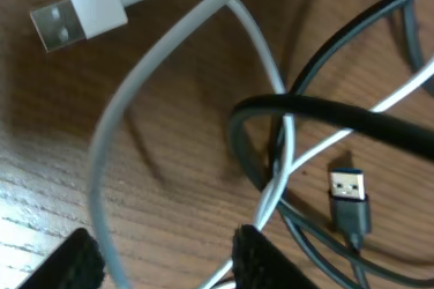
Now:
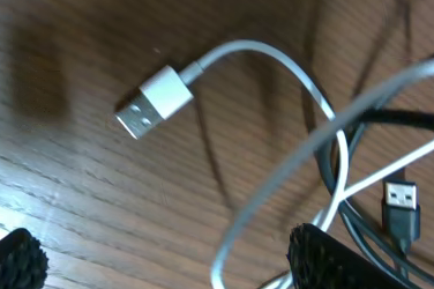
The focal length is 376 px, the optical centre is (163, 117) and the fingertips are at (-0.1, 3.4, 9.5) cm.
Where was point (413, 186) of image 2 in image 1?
[360, 175]
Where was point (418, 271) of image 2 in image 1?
[376, 268]
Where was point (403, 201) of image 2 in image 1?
[350, 192]
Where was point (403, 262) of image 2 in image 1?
[357, 261]
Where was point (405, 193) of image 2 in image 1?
[351, 183]
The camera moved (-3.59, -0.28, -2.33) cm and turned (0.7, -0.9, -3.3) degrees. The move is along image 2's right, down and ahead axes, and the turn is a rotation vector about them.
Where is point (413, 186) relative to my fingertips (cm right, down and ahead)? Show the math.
In image 1: (360, 175)
Lens distortion: small
Without the rotation = (360, 175) rotated by (-0.7, 0.9, 3.3) degrees = (364, 192)
Disparity in x = 364 − 413 = -49 px
Pixels from centre = 364 − 163 = 201 px
Depth = (focal length × move right − pixels from centre × move ahead) / disparity = (376 × (-3.59) − 201 × (-2.33)) / (-49) = (-1349.84 − (-468.33)) / (-49) = -881.51 / (-49) = 18.0 cm
Right of the camera ≈ 12.1 cm
Down from the camera ≈ 3.4 cm
From the fingertips = (right, down, depth) − fingertips = (12.1, 3.4, 18.0) − (-0.1, 3.4, 9.5) = (12.2, 0.0, 8.5) cm
Between the fingers? no
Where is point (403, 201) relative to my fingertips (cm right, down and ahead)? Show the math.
In image 1: (350, 192)
Lens distortion: small
Without the rotation = (350, 192) rotated by (-0.7, 0.9, 3.3) degrees = (353, 208)
Disparity in x = 353 − 403 = -50 px
Pixels from centre = 353 − 163 = 190 px
Depth = (focal length × move right − pixels from centre × move ahead) / disparity = (376 × (-3.59) − 190 × (-2.33)) / (-50) = (-1349.84 − (-442.7)) / (-50) = -907.14 / (-50) = 18.1 cm
Right of the camera ≈ 11.7 cm
Down from the camera ≈ 4.1 cm
From the fingertips = (right, down, depth) − fingertips = (11.7, 4.1, 18.1) − (-0.1, 3.4, 9.5) = (11.8, 0.7, 8.6) cm
Between the fingers? no
